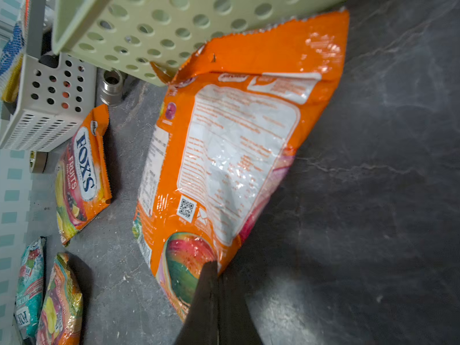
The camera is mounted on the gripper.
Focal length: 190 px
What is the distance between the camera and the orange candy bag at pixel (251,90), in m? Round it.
about 0.09 m

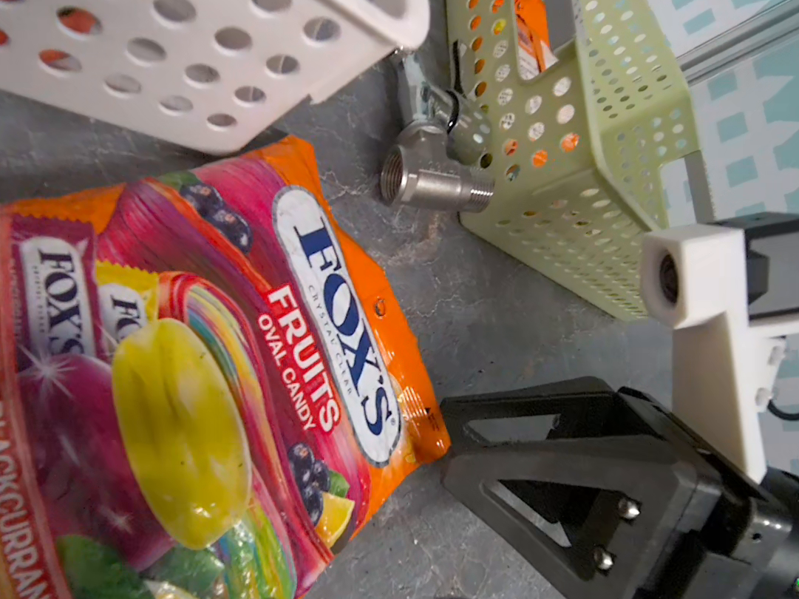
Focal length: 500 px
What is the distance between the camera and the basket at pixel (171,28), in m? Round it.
about 0.11 m

